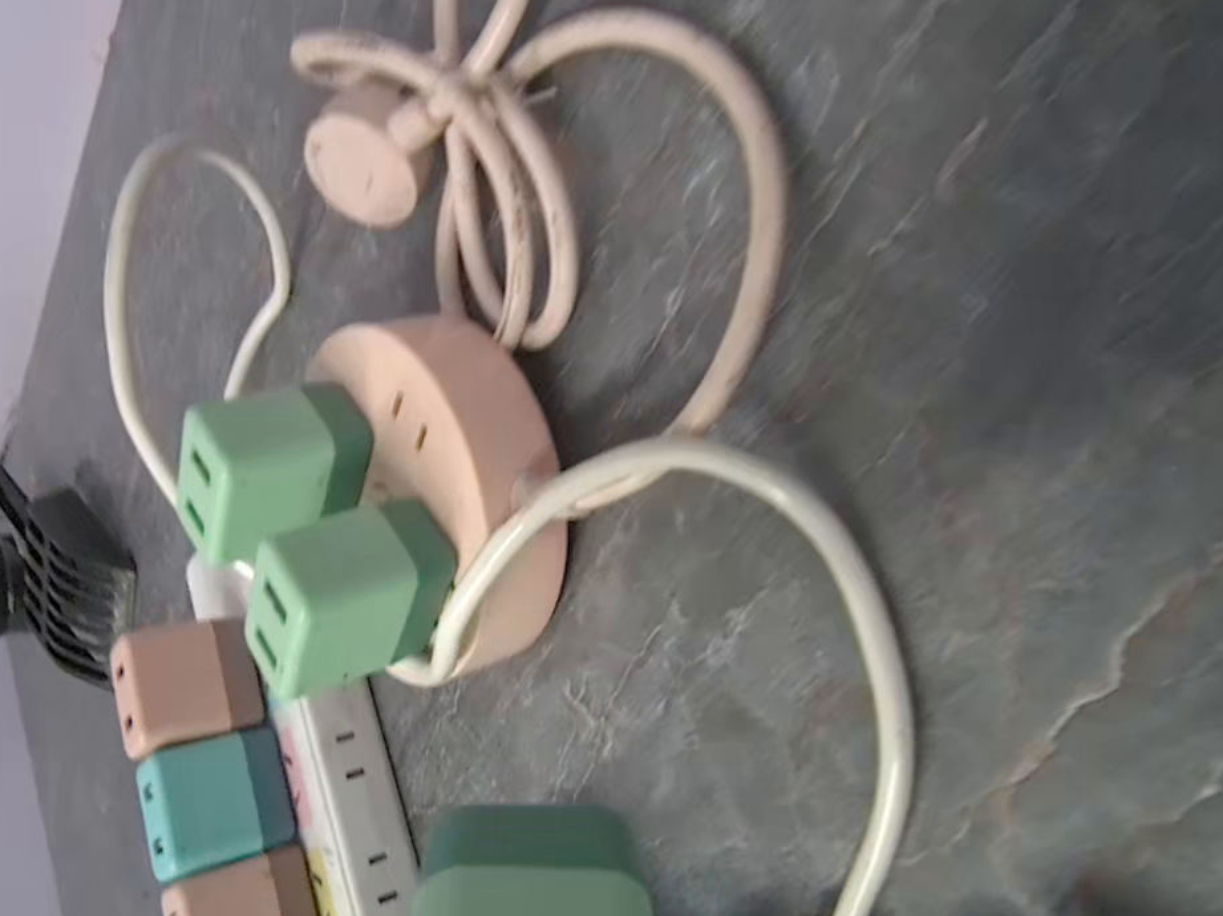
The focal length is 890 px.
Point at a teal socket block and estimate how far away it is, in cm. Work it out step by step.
Position in the image: (278, 452)
Endpoints: (180, 491), (369, 455)
Apparent span = √((369 − 180)² + (491 − 455)²) = 192 px
Real span ≈ 5.2 cm
Depth = focal length × real span / apparent span = 890 × 5.2 / 192 = 24.1 cm
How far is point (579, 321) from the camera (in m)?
0.242
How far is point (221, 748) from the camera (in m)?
0.326
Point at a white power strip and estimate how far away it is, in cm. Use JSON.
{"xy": [348, 810], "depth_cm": 31.7}
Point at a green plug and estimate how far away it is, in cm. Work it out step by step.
Position in the image: (348, 590)
Endpoints: (246, 631), (456, 557)
Apparent span = √((456 − 246)² + (631 − 557)²) = 223 px
Real span ≈ 5.7 cm
Depth = focal length × real span / apparent span = 890 × 5.7 / 223 = 22.7 cm
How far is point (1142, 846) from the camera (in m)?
0.155
